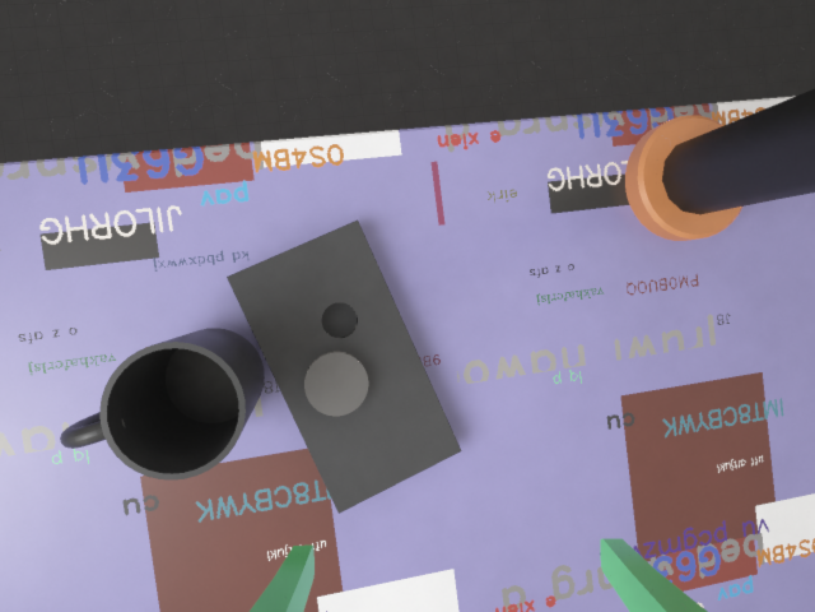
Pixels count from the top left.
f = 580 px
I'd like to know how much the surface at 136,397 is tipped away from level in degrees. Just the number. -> 90
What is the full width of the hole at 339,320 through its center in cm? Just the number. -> 2.4
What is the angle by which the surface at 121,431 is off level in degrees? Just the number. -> 90
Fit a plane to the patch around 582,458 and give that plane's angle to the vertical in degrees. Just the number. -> 90
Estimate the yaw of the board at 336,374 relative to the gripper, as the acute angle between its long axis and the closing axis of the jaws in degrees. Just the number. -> 67
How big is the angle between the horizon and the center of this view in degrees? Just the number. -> 81
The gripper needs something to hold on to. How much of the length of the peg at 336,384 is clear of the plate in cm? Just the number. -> 0.9
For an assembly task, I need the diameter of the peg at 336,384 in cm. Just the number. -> 4.1
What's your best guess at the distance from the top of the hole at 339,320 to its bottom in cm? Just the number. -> 1.1
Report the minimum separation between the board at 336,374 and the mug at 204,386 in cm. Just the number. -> 0.4
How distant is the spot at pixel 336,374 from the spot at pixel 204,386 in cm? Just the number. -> 8.9
